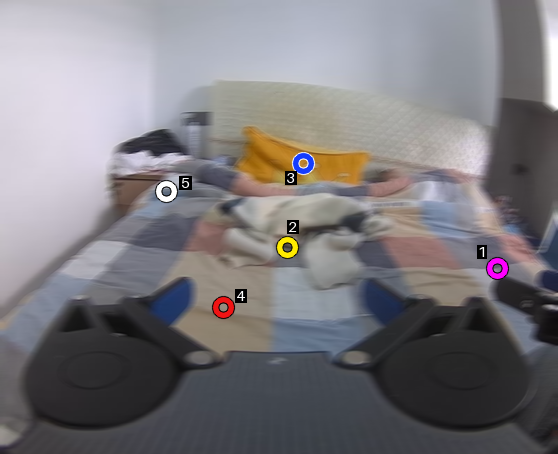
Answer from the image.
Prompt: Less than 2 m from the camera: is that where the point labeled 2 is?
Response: Yes.

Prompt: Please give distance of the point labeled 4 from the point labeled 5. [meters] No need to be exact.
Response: 0.67 m.

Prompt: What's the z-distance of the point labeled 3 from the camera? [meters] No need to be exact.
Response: 1.28 m.

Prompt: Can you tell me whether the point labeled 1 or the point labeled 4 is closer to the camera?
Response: The point labeled 4.

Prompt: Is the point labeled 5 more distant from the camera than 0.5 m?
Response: Yes.

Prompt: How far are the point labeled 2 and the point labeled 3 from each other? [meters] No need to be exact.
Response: 0.66 m.

